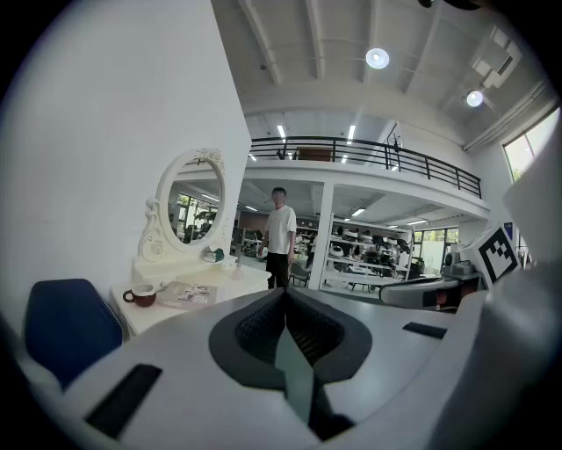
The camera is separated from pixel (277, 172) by 116.5in.
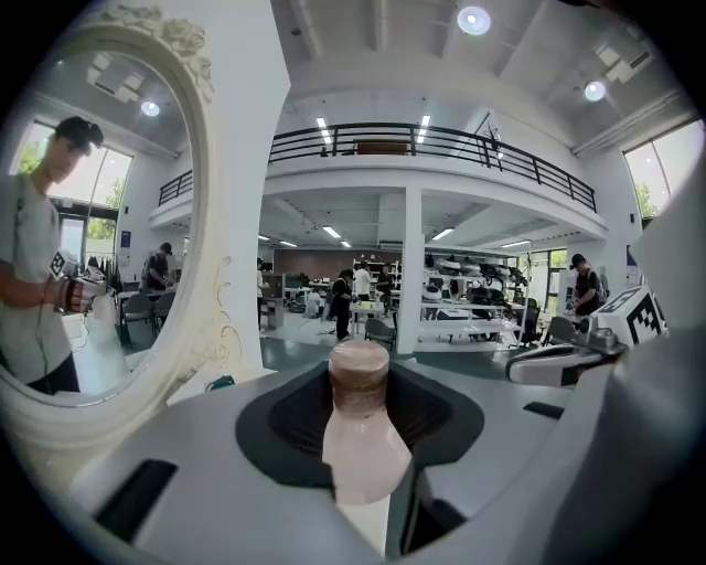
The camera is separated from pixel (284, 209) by 116.0in.
